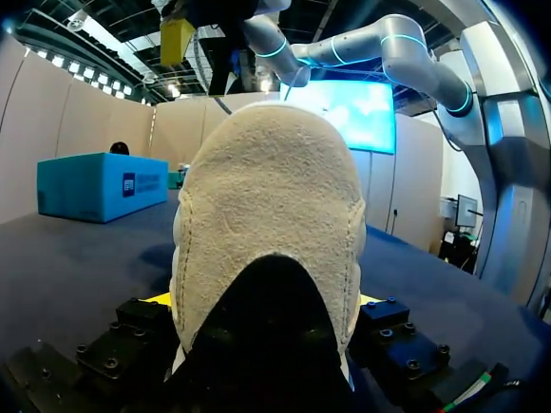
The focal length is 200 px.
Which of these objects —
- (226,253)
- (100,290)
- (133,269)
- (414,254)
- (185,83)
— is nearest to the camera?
(226,253)

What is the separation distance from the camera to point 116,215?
331 millimetres

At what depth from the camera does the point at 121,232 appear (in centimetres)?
26.5

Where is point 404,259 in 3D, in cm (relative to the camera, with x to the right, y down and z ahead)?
(21.5, 8.5, 27.6)

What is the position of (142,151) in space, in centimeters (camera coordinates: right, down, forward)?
(-178.7, -76.7, 221.0)

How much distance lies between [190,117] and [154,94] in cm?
379.9

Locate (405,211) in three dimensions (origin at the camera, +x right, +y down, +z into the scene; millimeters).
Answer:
(1651, 45, 2173)

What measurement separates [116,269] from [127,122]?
268.9 centimetres

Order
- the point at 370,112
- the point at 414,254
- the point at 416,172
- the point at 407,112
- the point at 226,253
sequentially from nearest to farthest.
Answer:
the point at 226,253, the point at 414,254, the point at 370,112, the point at 416,172, the point at 407,112

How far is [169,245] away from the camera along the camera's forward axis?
0.252 meters

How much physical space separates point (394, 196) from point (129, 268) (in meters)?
2.578

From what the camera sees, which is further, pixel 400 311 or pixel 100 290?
pixel 100 290

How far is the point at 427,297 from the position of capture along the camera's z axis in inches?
6.15

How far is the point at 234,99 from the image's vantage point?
213.4 cm

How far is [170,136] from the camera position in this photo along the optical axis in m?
2.277

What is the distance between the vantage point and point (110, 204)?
30.8 cm

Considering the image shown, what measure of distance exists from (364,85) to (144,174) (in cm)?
176.5

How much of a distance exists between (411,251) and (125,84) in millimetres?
6668

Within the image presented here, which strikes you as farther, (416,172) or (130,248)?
(416,172)

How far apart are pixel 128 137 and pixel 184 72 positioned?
3.294 meters

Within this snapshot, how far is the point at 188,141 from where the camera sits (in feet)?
7.459

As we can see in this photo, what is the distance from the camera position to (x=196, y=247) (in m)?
0.051

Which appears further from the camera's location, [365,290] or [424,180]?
[424,180]
